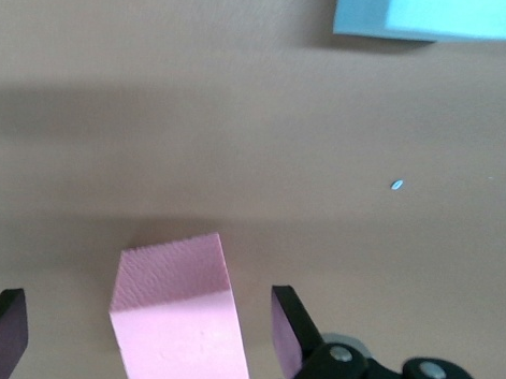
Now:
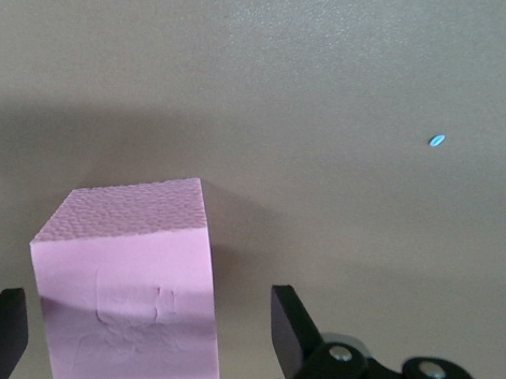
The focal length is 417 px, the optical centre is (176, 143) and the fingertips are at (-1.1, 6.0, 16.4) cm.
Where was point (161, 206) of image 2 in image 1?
[195, 268]
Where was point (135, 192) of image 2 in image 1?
[172, 253]
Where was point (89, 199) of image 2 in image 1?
[139, 262]
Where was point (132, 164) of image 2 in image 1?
[165, 226]
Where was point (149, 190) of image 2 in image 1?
[182, 249]
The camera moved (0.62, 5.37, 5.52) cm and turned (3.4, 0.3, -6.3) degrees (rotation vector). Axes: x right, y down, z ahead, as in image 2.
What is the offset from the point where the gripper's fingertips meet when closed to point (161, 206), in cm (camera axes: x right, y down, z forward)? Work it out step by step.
Same point in image 1: (195, 268)
Lens distortion: small
Corrected for the turn = (195, 268) rotated by (-3.4, -0.3, 6.3) degrees = (178, 297)
Disparity in y = 297 - 206 = 91 px
Pixels from centre = 297 - 143 = 154 px
Depth = (focal length · move down - pixels from centre · move ahead) / disparity = (417 · 5.37 - 154 · 5.52) / 91 = (2239.29 - 850.08) / 91 = 1389.21 / 91 = 15.3 cm
Right of the camera = (x - centre x) · depth / focal length = (161 - 176) · 15.3 / 417 = -0.6 cm
Down from the camera = (y - centre y) · depth / focal length = (206 - 143) · 15.3 / 417 = 2.3 cm
From the fingertips = (right, down, depth) - fingertips = (-0.6, 2.3, 15.3) - (-1.1, 6.0, 16.4) = (0.5, -3.7, -1.1) cm
Is that point where the fingertips would close? no
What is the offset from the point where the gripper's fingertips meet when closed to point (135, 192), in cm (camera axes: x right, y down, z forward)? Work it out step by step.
Same point in image 1: (172, 253)
Lens distortion: small
Corrected for the turn = (172, 253) rotated by (-3.4, -0.3, 6.3) degrees = (156, 279)
Disparity in y = 279 - 192 = 87 px
Pixels from centre = 279 - 143 = 136 px
Depth = (focal length · move down - pixels from centre · move ahead) / disparity = (417 · 5.37 - 136 · 5.52) / 87 = (2239.29 - 750.72) / 87 = 1488.57 / 87 = 17.1 cm
Right of the camera = (x - centre x) · depth / focal length = (135 - 176) · 17.1 / 417 = -1.7 cm
Down from the camera = (y - centre y) · depth / focal length = (192 - 143) · 17.1 / 417 = 2.0 cm
From the fingertips = (right, down, depth) - fingertips = (-1.7, 2.0, 17.1) - (-1.1, 6.0, 16.4) = (-0.6, -4.0, 0.7) cm
Is that point where the fingertips would close? no
